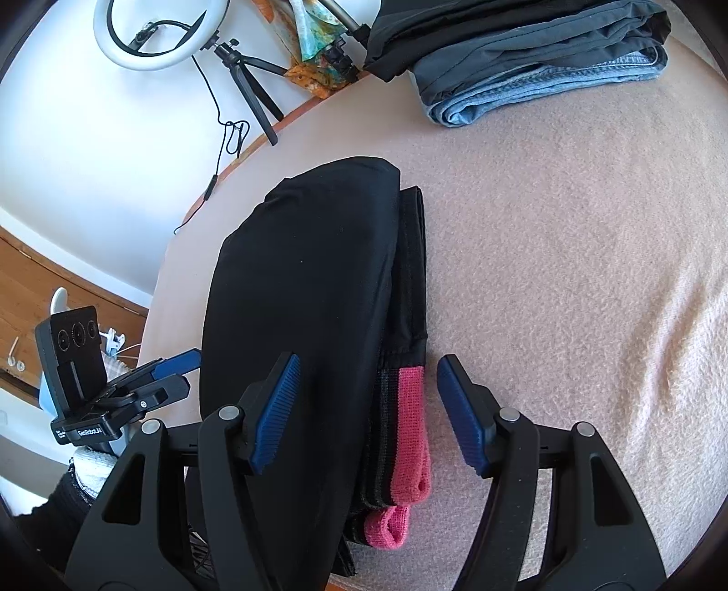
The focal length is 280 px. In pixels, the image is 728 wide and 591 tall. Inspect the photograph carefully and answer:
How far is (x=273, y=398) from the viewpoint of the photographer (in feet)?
0.271

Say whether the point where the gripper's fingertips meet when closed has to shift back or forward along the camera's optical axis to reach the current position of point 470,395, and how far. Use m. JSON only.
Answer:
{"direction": "back", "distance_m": 0.049}

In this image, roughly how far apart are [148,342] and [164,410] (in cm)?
26.8

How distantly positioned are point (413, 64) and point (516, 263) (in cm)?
13.5

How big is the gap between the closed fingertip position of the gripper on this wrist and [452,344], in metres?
0.041

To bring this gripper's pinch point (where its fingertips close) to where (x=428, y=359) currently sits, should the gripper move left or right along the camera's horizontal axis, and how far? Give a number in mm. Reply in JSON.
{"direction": "right", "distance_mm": 29}

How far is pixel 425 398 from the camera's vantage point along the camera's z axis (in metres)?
0.120

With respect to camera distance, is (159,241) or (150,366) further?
(159,241)

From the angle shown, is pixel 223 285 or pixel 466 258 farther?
pixel 223 285

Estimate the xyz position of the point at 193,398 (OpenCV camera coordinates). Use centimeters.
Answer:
(-18.6, 12.0, 24.7)

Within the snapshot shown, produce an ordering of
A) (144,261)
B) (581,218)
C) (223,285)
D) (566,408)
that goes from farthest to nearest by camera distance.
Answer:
(144,261)
(223,285)
(581,218)
(566,408)

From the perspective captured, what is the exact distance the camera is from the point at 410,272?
14.3cm

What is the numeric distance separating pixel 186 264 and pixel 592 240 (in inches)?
21.84

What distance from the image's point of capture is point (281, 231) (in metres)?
0.180

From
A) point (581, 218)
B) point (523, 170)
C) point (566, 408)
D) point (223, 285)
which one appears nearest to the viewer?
point (566, 408)

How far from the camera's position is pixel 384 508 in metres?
0.092

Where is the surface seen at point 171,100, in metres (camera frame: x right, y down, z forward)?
(-0.406, -0.393, 0.384)

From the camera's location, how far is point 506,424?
0.216 ft

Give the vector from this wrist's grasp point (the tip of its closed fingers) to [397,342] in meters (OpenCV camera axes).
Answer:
(0.014, -0.011, 0.000)

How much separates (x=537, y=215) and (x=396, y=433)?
12.3 centimetres

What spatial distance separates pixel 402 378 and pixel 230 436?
3.04 inches

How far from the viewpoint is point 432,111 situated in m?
0.172

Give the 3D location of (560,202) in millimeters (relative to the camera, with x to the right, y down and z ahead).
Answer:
(100, -44, 114)

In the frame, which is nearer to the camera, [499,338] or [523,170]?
[499,338]

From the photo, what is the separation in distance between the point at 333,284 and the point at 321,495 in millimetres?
100

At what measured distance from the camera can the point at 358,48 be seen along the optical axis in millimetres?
306

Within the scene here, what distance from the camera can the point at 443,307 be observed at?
134mm
